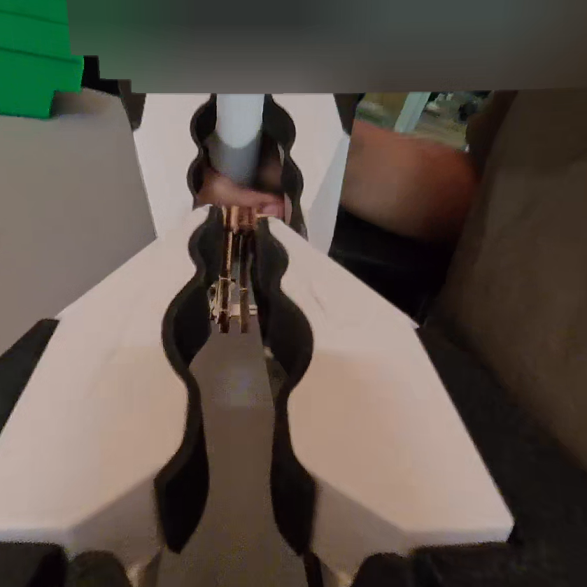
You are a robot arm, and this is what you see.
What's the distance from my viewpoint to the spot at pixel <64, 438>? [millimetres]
~73 mm
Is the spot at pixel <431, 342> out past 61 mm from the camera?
yes
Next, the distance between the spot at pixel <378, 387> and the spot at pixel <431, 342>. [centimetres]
~1.4 cm
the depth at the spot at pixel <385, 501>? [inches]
~2.7 in
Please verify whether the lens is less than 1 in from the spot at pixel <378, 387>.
no
